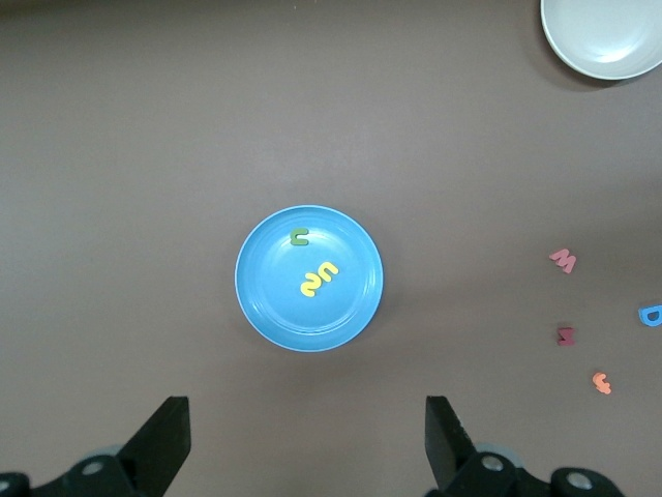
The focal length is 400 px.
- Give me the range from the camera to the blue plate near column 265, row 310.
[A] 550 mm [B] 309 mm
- [A]
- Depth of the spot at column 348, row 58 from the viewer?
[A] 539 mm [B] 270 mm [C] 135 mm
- [A]
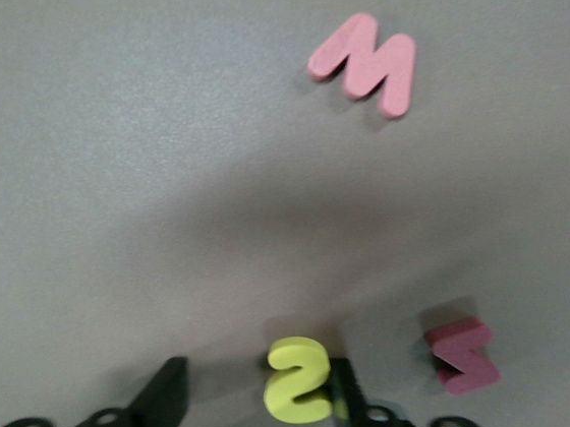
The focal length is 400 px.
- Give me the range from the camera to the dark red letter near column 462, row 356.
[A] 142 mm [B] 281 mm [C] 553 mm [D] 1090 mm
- [A]
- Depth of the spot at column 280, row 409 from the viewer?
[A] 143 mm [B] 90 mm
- [A]
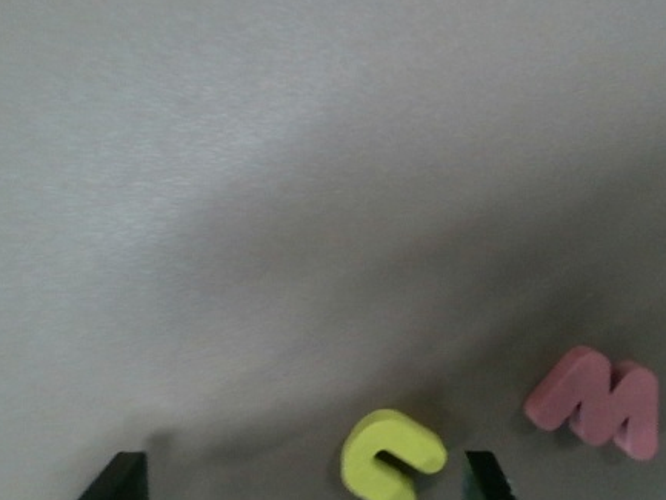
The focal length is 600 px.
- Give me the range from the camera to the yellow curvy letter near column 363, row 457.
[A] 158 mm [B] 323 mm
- [A]
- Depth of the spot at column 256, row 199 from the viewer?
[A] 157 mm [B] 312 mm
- [A]
